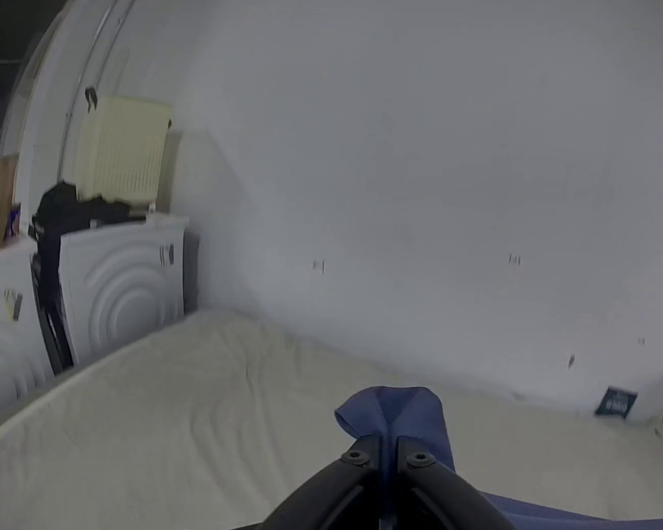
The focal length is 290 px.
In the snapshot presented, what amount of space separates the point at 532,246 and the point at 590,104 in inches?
21.96

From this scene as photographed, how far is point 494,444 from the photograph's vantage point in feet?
1.821

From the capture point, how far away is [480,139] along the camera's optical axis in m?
0.787

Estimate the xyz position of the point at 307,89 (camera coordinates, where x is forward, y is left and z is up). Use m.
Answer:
(0.993, 0.116, 0.658)

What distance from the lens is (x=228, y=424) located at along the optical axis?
1.823 feet

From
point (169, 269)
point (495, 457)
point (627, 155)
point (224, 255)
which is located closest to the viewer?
point (495, 457)

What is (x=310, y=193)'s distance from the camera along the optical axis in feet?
3.400

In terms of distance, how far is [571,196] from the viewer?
0.687m

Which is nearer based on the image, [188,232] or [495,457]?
[495,457]

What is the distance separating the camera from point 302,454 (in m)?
0.504

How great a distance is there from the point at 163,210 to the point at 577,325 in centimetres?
186.1

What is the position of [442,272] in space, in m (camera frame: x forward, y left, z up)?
(0.885, -0.352, -0.019)

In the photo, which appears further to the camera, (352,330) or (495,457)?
(352,330)

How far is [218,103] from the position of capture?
1.169 meters

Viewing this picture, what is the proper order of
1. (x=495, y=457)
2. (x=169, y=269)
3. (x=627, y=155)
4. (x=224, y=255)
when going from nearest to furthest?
(x=495, y=457)
(x=627, y=155)
(x=169, y=269)
(x=224, y=255)

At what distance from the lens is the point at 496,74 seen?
2.394ft

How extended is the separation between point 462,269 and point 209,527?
3.018 ft

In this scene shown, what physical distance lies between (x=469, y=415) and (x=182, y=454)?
2.388 feet

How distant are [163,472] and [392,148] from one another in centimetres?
103.6

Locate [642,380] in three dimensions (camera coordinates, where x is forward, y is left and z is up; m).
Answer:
(0.591, -1.157, -0.395)

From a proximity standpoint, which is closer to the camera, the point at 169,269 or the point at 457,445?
the point at 457,445

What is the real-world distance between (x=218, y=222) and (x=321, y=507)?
1.292 metres

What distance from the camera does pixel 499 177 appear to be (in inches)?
30.67
